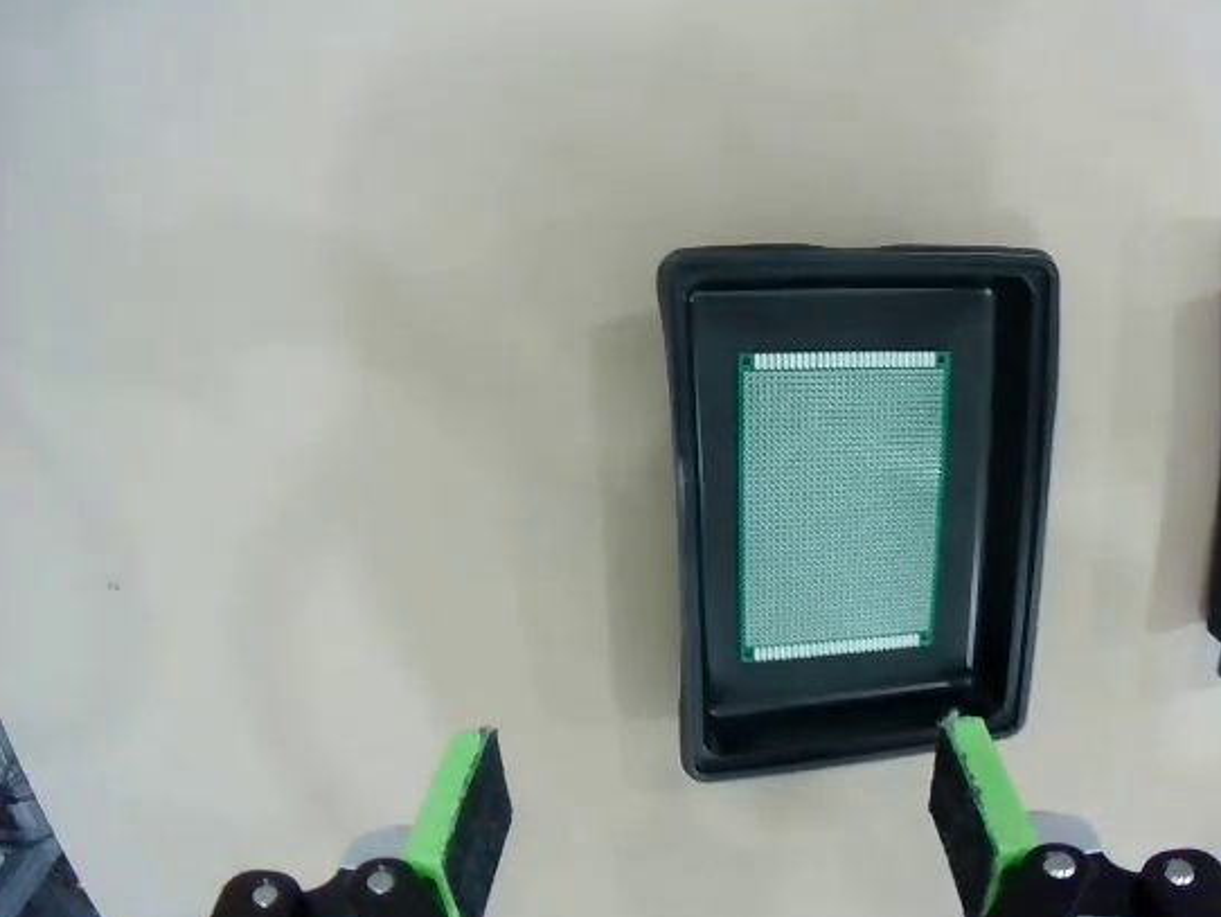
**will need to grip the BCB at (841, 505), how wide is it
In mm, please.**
81

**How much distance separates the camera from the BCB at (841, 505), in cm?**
30.4

